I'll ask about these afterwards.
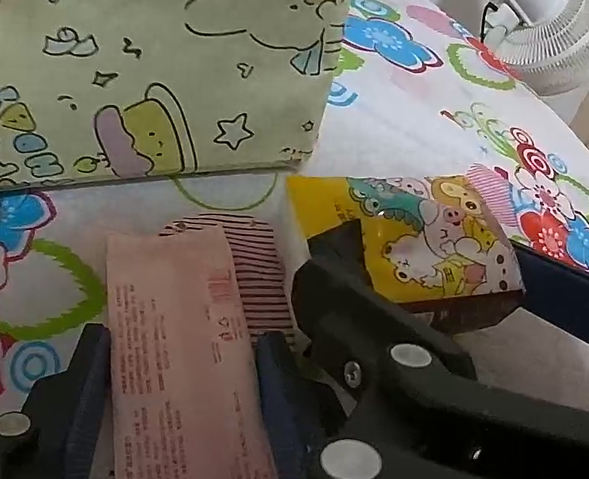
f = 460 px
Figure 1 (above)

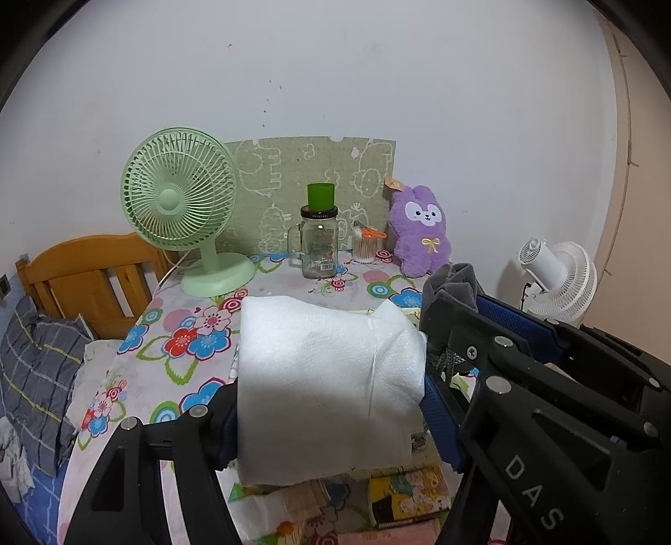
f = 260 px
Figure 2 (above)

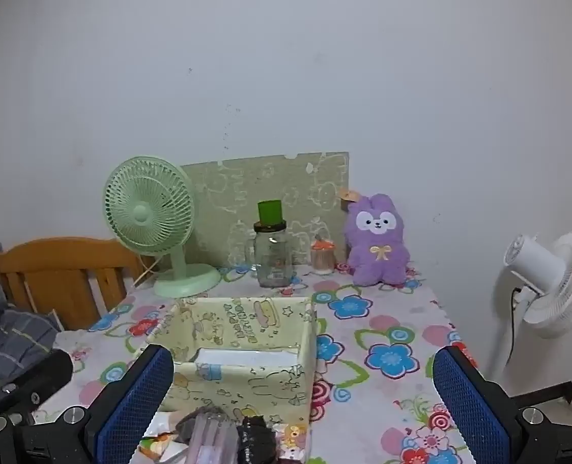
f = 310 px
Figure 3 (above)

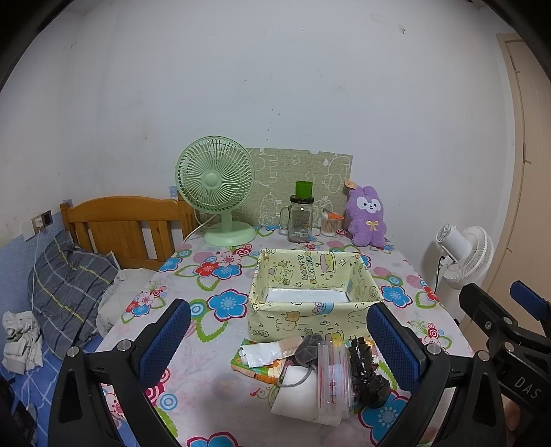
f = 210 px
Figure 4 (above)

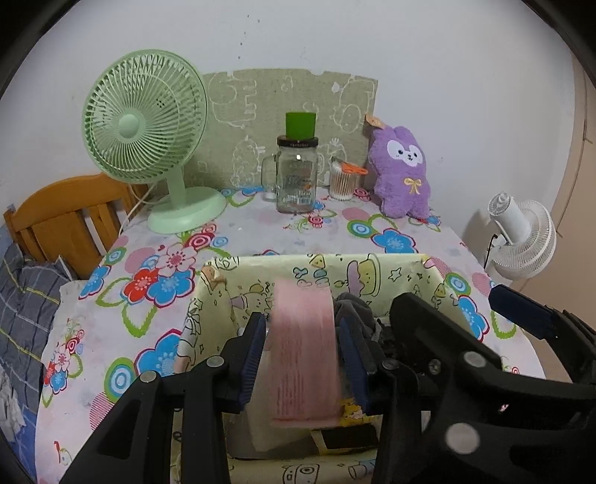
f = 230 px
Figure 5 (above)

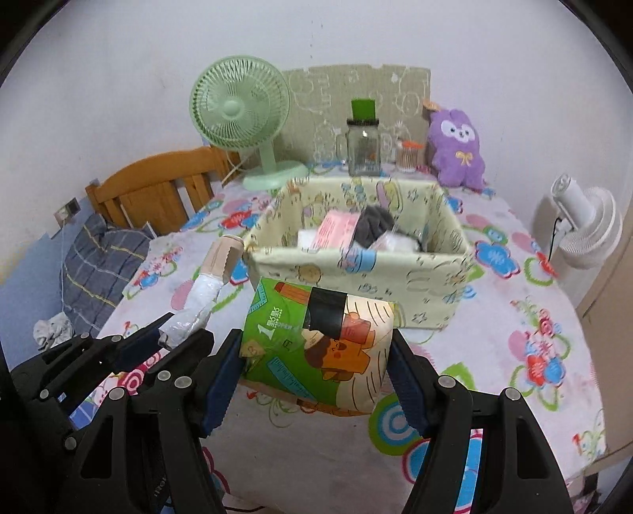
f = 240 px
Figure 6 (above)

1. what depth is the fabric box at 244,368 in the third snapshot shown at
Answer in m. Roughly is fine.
0.29 meters
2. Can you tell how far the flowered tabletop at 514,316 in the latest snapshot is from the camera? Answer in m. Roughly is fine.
0.22 meters
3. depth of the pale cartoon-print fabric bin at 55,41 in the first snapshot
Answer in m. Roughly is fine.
0.11 meters
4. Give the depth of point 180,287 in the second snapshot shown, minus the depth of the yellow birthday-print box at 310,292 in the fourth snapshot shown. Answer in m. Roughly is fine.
0.07 meters
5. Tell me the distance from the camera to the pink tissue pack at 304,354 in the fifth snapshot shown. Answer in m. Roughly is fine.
0.11 meters
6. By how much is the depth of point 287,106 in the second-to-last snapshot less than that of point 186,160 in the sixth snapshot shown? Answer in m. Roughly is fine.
0.26 meters
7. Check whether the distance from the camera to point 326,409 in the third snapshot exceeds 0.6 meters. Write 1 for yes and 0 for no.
0
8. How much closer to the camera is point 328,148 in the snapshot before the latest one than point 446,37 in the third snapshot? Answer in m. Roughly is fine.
0.14 meters
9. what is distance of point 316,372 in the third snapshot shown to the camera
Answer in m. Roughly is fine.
0.41 meters
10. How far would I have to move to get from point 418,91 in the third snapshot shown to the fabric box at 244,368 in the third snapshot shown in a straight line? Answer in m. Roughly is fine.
0.73 meters
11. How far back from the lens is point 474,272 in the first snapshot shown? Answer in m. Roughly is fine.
0.13 meters
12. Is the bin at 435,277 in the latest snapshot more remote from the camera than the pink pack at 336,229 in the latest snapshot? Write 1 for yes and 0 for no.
0
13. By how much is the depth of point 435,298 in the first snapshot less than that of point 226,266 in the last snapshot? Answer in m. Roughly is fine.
0.03 meters
